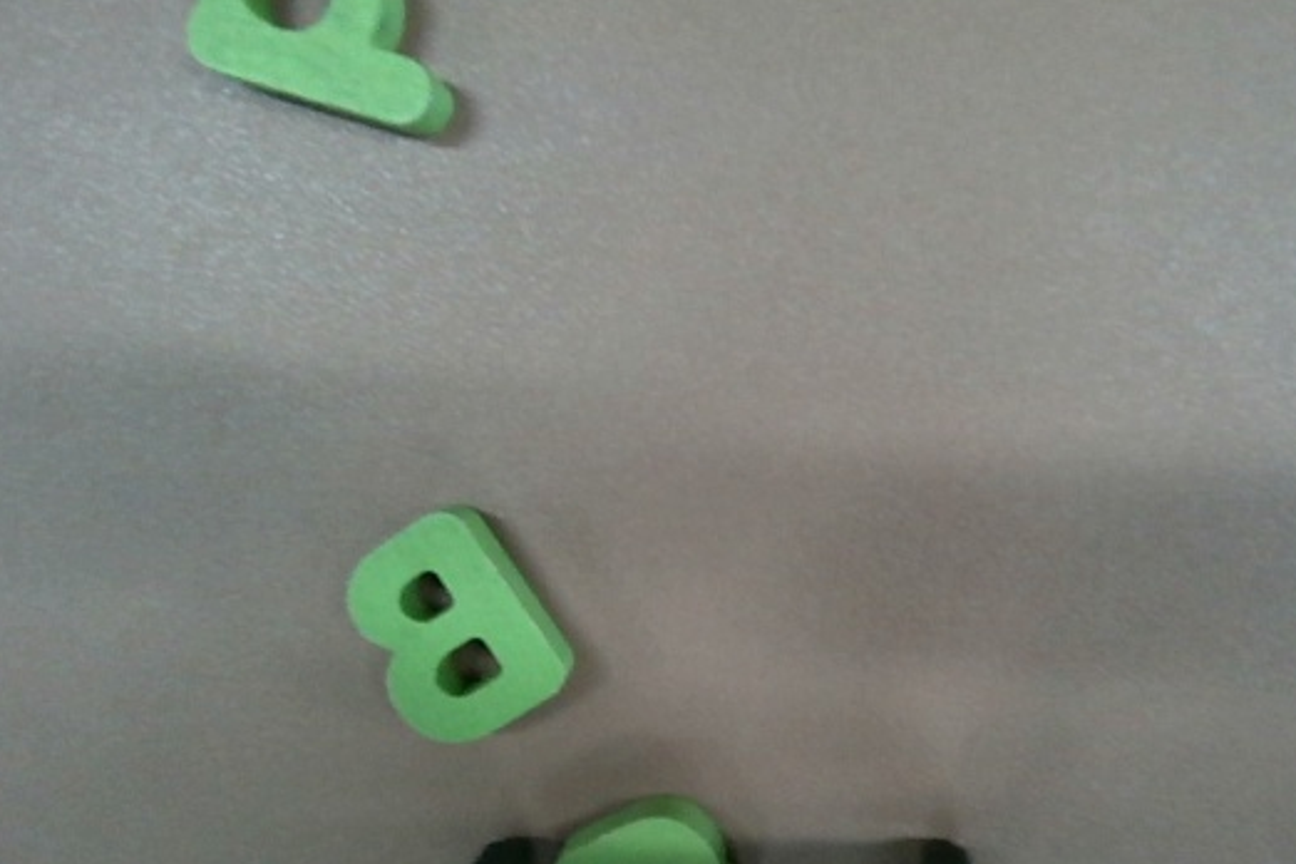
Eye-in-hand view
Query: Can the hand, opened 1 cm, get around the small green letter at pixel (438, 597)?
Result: no
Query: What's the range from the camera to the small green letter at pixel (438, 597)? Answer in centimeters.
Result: approx. 14.3 cm
